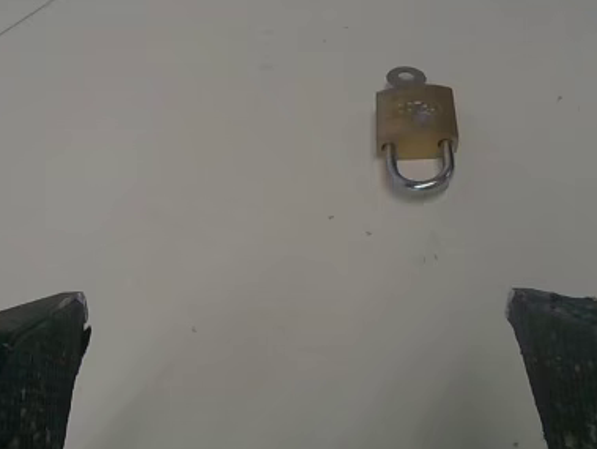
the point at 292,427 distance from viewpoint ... 0.136 m
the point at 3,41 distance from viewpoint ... 0.268 m
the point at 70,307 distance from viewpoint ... 0.092 m
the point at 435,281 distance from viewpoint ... 0.158 m
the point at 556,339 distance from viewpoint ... 0.089 m
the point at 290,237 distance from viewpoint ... 0.174 m
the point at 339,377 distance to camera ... 0.143 m
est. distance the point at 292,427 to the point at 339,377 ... 0.016 m
